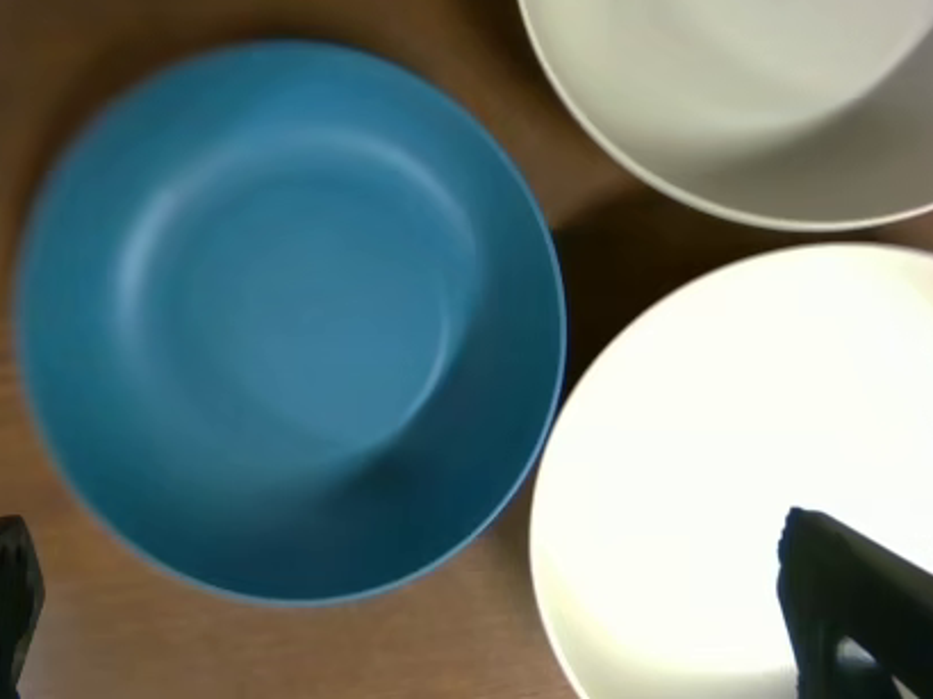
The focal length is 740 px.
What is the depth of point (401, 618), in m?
0.314
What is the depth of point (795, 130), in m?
0.287
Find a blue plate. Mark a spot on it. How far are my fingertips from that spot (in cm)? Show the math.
Where the fingertips would meet: pixel (390, 559), depth ~ 9.5 cm
Blue plate: pixel (290, 313), depth ~ 31.2 cm
Ahead = object depth - fingertip depth = 31.2 - 9.5 = 21.7 cm
Right of the fingertips ~ -4.3 cm
Down from the fingertips ~ -2.4 cm
Straight-line distance = sqrt(ahead**2 + right**2 + down**2) = sqrt(21.7**2 + (-4.3)**2 + (-2.4)**2) = 22.3 cm
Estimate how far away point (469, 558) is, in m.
0.309
